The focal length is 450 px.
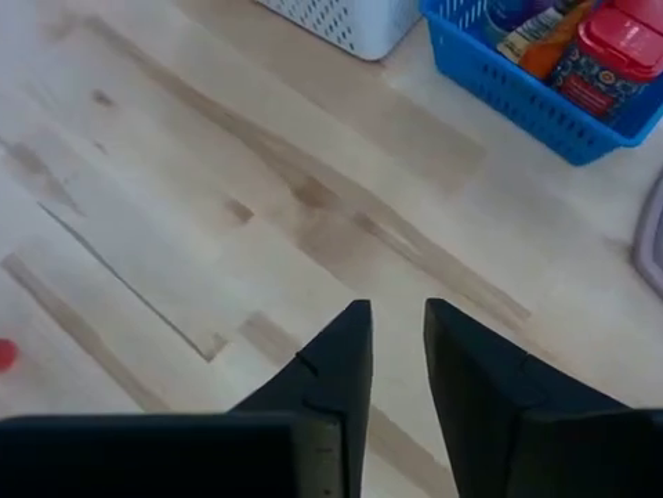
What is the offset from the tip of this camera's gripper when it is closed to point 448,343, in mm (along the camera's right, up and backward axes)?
(3, 0, 24)

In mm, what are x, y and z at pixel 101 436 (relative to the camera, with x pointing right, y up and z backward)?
(-17, -14, -36)

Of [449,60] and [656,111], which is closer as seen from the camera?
[656,111]

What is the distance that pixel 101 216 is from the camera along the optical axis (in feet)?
1.027

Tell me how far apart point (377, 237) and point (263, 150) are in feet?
0.334

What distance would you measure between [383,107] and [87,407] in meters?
0.267

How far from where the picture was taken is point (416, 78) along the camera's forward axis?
0.319 metres

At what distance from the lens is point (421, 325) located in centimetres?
26.6

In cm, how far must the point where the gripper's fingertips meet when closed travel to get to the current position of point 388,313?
16.5

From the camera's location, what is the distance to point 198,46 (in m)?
0.349

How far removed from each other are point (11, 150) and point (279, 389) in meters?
0.363

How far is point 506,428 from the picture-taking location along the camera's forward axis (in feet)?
0.197

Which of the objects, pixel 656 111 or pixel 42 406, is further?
pixel 42 406

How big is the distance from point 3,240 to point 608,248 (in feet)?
1.294

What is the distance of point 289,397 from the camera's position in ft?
0.204

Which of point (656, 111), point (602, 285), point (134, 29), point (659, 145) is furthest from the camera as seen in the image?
point (134, 29)

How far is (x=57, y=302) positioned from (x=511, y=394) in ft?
1.016

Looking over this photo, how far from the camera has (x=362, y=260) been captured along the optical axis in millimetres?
283

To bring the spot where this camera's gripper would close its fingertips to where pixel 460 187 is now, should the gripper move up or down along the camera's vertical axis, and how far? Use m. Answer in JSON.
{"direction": "up", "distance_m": 0.058}

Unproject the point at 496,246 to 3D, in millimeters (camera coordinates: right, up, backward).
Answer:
(104, 1, -275)

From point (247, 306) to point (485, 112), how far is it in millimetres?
206

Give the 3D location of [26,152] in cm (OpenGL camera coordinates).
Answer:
(-21.7, 6.9, -33.6)

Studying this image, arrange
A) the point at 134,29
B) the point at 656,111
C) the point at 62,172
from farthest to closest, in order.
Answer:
the point at 134,29 → the point at 62,172 → the point at 656,111

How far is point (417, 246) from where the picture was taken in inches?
11.06

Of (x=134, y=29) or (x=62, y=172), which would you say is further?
(x=134, y=29)

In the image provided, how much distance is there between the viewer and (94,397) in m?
0.276

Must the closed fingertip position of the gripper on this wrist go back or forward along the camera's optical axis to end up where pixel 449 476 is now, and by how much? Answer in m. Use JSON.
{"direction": "forward", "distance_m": 0.132}
